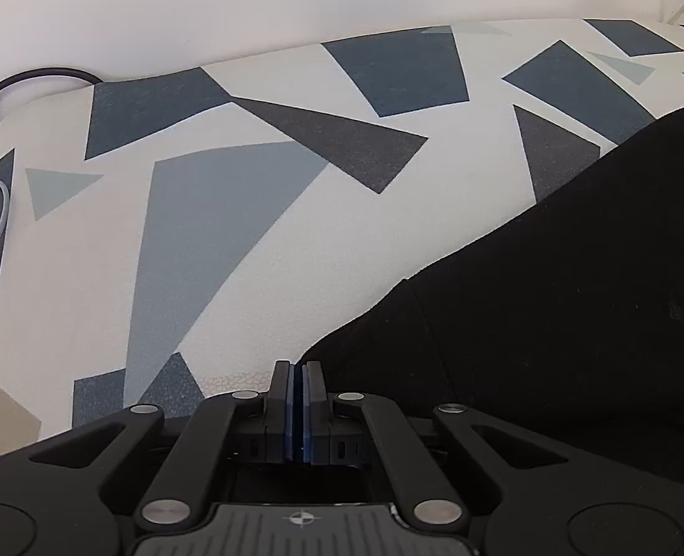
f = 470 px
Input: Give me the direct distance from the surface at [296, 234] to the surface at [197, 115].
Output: approx. 12.7 centimeters
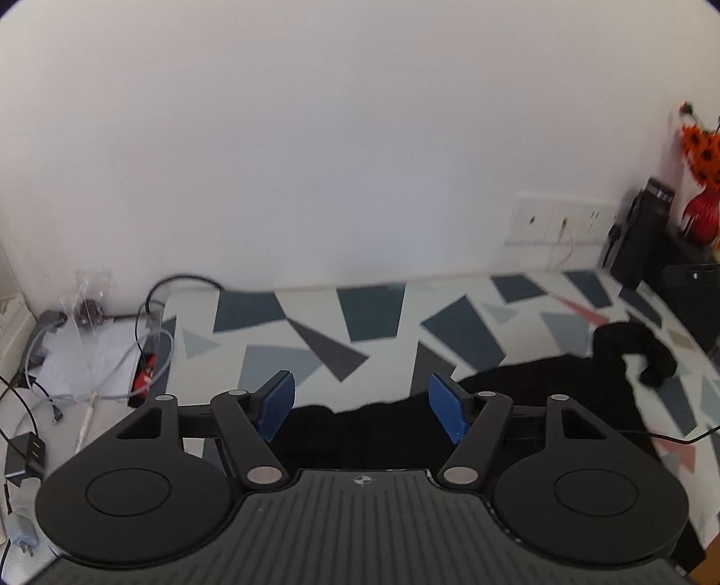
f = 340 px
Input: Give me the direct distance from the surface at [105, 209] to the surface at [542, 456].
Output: approx. 53.1 centimeters
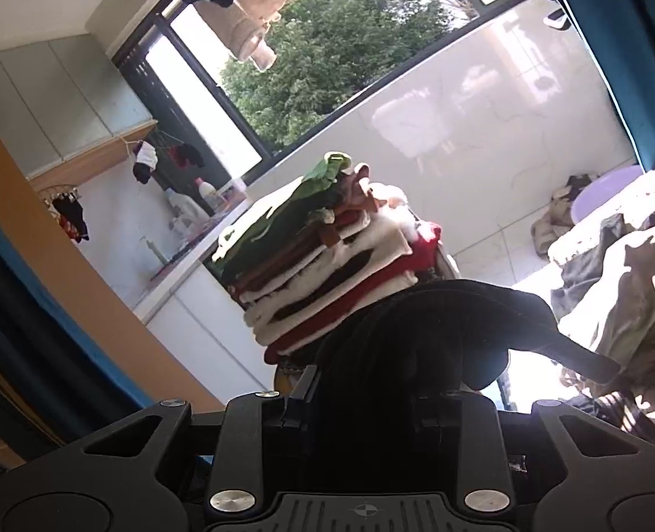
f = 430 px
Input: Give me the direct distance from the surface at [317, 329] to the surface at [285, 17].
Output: approx. 188.1 centimeters
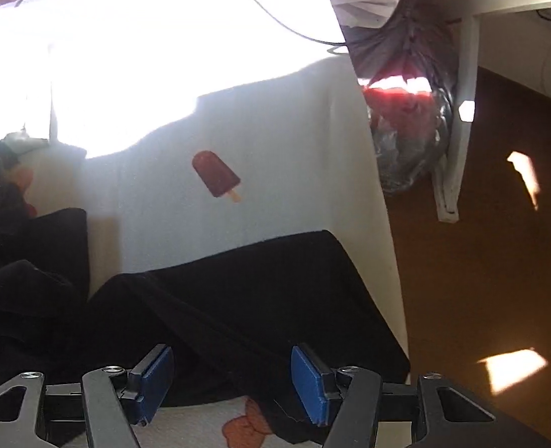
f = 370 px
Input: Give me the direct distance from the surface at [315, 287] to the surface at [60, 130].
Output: approx. 20.6 centimeters
